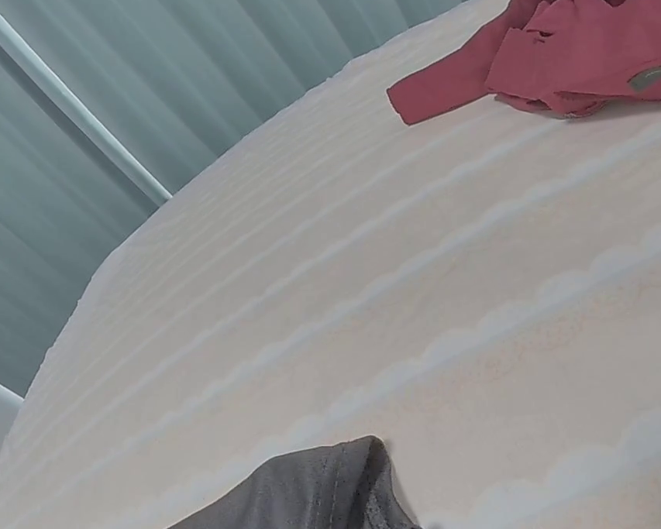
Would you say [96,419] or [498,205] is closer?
[498,205]

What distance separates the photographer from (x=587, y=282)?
15.4cm

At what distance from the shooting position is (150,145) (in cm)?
148.1

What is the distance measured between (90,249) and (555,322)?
1.875m

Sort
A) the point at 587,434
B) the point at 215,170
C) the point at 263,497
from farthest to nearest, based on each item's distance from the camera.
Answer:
1. the point at 215,170
2. the point at 263,497
3. the point at 587,434

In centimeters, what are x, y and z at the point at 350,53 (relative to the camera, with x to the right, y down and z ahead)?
(4.9, -73.1, 138.5)

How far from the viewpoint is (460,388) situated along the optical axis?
154 millimetres

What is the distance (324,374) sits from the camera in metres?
0.214

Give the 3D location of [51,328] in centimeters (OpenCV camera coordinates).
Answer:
(-138.5, 23.0, 181.5)

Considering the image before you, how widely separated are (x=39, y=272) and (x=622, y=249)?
207.9 centimetres

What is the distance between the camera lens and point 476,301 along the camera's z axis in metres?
0.185

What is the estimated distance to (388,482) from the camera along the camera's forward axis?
13.9cm

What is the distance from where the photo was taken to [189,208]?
0.892 metres

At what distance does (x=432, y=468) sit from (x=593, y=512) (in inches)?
2.46

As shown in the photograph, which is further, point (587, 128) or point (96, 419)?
point (96, 419)

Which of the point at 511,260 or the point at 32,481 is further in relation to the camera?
the point at 32,481

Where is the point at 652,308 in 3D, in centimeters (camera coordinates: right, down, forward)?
(12.3, 1.0, 12.6)

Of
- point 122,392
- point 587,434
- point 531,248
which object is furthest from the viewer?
point 122,392

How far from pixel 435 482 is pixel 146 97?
1592 millimetres

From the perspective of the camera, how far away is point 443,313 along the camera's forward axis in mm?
193

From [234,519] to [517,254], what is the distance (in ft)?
0.603

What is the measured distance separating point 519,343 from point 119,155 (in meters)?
1.639

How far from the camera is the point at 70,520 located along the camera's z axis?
29.7 centimetres
